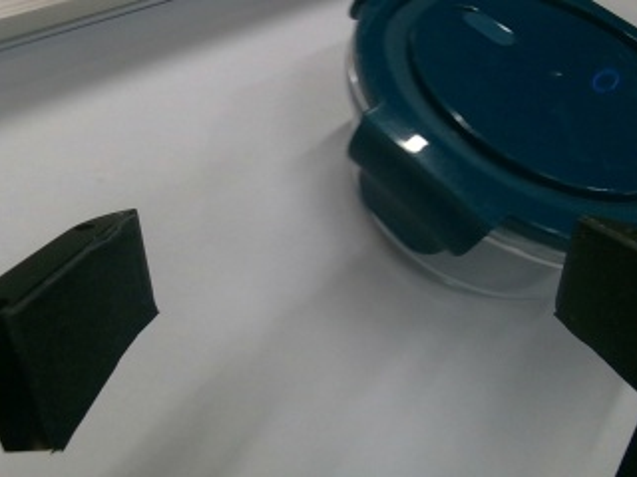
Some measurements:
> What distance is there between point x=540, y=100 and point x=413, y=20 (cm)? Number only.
5.4
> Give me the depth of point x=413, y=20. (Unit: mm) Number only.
157
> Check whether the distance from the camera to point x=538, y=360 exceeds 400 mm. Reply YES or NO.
NO
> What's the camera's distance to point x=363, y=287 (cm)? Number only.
17.3
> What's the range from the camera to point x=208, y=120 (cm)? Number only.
20.9
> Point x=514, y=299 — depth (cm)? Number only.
18.2
